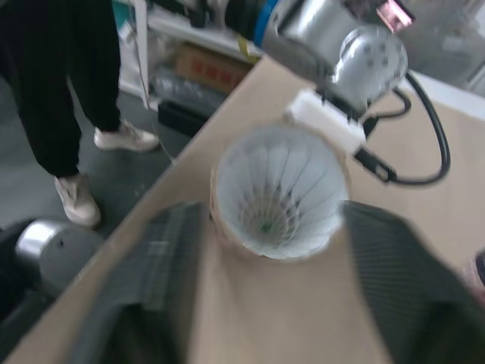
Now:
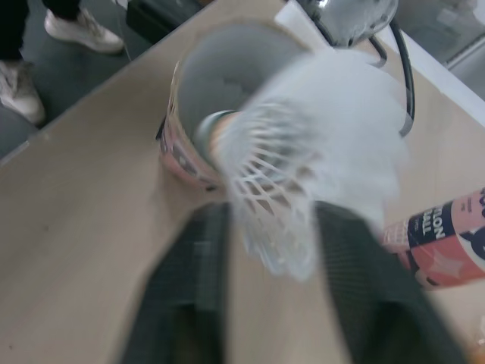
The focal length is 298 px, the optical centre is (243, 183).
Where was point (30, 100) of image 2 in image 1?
[88, 206]
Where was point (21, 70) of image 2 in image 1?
[79, 182]
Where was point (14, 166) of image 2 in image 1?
[95, 272]
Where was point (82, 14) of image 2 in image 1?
[122, 124]
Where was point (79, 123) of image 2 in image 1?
[141, 224]
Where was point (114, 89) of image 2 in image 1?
[165, 188]
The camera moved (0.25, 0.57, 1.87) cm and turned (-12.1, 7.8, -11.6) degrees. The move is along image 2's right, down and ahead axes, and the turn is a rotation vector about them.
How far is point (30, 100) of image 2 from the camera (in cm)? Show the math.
Match in image 1: (88, 206)
Lens distortion: small
Without the rotation = (88, 206) rotated by (12.1, -7.8, 11.6) degrees = (34, 103)
Shift in x = 34 - 30 = 4 px, too small to triangulate
Depth ~ 90.0 cm
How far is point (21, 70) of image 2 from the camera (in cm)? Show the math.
Match in image 1: (79, 182)
Lens distortion: small
Without the rotation = (79, 182) rotated by (12.1, -7.8, 11.6) degrees = (25, 73)
Shift in x = 25 - 21 = 4 px, too small to triangulate
Depth ~ 88.2 cm
